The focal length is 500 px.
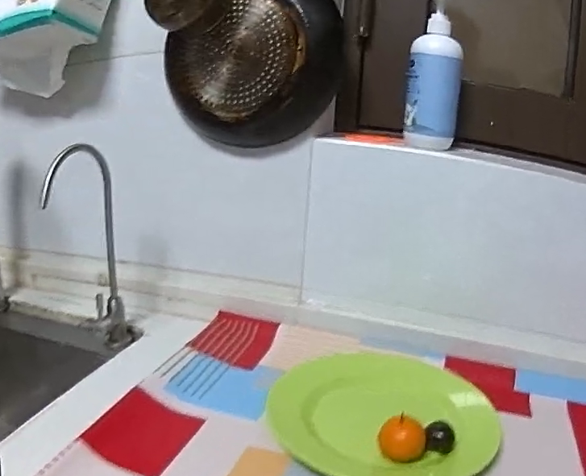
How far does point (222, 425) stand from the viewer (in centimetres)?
42.3

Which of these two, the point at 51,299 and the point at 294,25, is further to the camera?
the point at 51,299

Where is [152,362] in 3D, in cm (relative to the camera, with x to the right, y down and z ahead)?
(-16.0, 13.4, 53.2)

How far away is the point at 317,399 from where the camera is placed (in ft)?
1.510

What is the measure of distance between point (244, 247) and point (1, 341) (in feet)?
1.317

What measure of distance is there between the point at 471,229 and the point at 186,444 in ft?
1.219

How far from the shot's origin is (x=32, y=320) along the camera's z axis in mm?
665

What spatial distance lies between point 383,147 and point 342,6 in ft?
0.613

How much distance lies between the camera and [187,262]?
2.168 ft

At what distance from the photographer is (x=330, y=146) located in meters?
0.562

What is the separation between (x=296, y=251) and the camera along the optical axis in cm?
60.5

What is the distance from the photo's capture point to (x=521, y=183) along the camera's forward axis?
0.498 meters

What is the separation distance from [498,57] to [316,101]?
23.8 centimetres

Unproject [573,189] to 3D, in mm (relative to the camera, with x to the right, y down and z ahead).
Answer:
(299, -66, 478)

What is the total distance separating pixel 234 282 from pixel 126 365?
0.181 metres

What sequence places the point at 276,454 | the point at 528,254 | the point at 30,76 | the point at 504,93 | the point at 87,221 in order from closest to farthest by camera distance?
the point at 276,454 < the point at 528,254 < the point at 504,93 < the point at 30,76 < the point at 87,221

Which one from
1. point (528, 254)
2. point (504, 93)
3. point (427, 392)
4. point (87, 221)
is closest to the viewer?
point (427, 392)

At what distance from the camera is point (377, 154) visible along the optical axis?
54.5 centimetres

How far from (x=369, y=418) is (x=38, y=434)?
0.313m

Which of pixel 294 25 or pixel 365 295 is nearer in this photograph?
pixel 294 25

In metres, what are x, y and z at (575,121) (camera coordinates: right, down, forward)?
(0.331, -0.158, 0.522)

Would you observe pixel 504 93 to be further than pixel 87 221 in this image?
No

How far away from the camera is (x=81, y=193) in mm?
695
